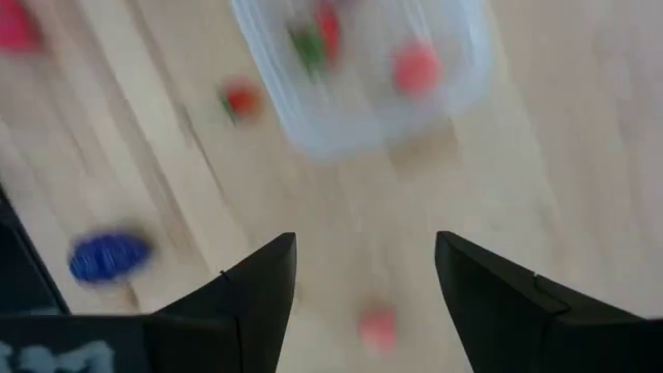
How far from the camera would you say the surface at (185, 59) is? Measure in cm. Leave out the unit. 26.3
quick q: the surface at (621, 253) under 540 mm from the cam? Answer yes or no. Yes
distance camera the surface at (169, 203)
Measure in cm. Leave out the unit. 29.6
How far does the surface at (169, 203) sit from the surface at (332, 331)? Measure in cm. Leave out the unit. 18.3
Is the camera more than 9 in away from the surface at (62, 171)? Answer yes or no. Yes
